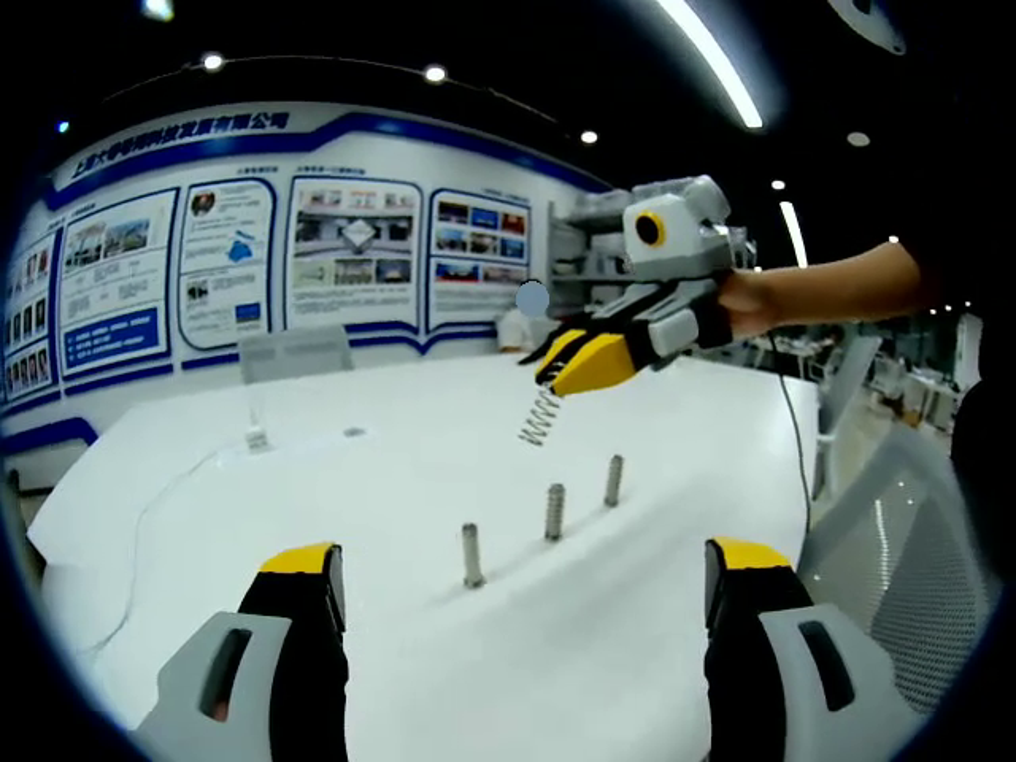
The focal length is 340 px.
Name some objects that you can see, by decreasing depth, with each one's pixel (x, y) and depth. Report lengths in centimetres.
gray mesh chair: [284, 354]; 92.7 cm
metal bolt: [616, 465]; 33.7 cm
metal bolt: [556, 497]; 28.1 cm
metal bolt: [473, 578]; 22.8 cm

